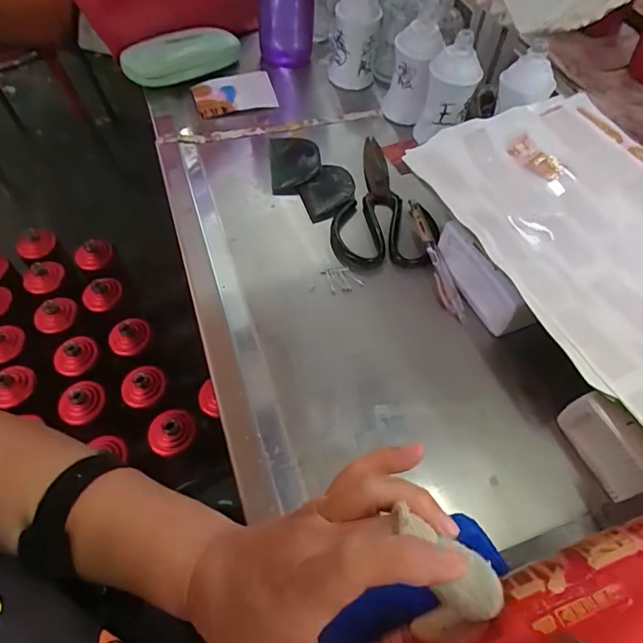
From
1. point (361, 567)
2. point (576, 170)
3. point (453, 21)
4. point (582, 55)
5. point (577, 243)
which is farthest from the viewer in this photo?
point (582, 55)

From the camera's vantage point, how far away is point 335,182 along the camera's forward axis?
507mm

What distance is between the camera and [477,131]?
473mm

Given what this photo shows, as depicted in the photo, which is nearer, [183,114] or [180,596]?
[180,596]

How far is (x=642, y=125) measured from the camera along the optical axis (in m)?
0.538

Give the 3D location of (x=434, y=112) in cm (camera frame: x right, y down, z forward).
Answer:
(12.6, -23.3, 53.0)

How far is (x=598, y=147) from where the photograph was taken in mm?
476

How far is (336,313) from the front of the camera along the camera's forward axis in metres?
0.430

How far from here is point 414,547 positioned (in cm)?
18.3

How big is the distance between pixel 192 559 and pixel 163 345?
839 mm

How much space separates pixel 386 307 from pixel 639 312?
19.8cm

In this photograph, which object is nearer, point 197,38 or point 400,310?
point 400,310

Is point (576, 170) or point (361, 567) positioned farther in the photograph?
point (576, 170)

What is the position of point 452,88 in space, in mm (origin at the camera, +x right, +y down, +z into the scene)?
(137, -243, 495)

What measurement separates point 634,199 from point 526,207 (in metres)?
0.103

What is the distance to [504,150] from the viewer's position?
1.559 ft

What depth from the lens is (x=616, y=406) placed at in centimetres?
32.9

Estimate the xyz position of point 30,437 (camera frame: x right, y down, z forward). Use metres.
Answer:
(-0.195, 0.078, 0.319)

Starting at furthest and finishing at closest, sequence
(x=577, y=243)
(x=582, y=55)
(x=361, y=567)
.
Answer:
(x=582, y=55) → (x=577, y=243) → (x=361, y=567)

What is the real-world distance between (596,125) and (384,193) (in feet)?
0.746

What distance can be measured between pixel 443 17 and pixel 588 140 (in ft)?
0.733

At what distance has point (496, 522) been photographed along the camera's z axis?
34.5 cm

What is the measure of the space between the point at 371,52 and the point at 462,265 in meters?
0.341
